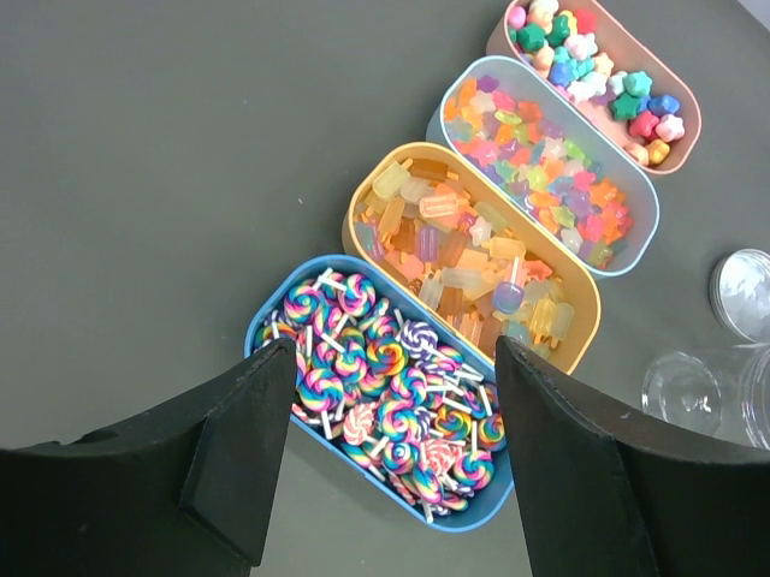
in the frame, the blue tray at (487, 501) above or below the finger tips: Below
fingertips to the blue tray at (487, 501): 19.4 centimeters
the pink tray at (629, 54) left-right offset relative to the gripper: Right by 20.2 centimeters
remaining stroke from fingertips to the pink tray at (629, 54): 33.4 centimeters
